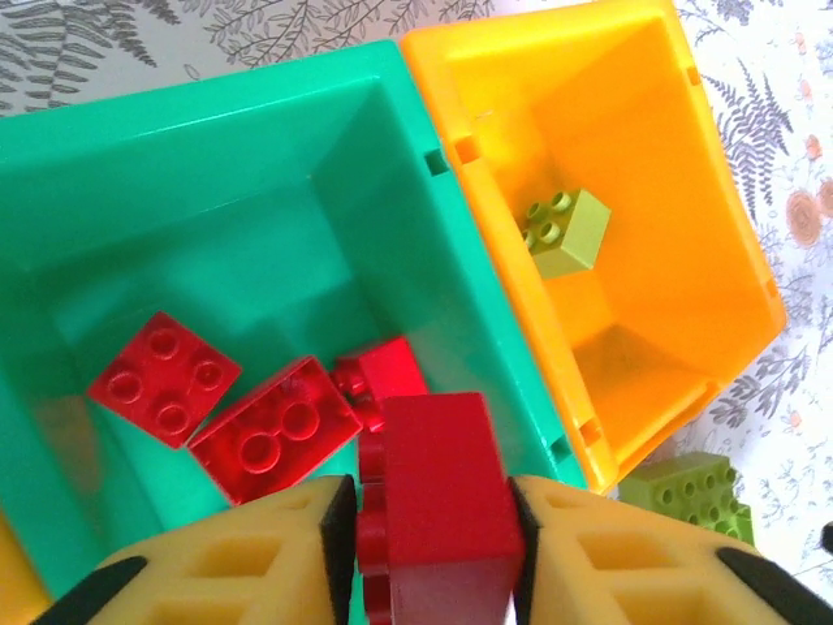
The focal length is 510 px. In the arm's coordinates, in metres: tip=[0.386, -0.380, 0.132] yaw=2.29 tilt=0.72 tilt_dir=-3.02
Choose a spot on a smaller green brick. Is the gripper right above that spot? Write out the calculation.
Smaller green brick: pixel (568, 224)
Where the gripper would land: (430, 498)
Offset right in the image ≈ 0.103 m
Offset up in the image ≈ 0.084 m
Image right, in the arm's axes = (cos(yaw), sin(yaw)) = (cos(2.29), sin(2.29)) = (-0.659, 0.752)
Image up, in the arm's axes = (-sin(yaw), cos(yaw)) = (-0.752, -0.659)
Move = offset right · image right + offset up · image up = 0.103 · (-0.659, 0.752) + 0.084 · (-0.752, -0.659) = (-0.131, 0.022) m
New position = tip + move = (0.386, -0.380) + (-0.131, 0.022) = (0.255, -0.358) m
Length of the move = √((-0.131)² + 0.022²) = 0.133 m
Lined up (within 0.02 m)? 0.133 ≥ 0.02, so no
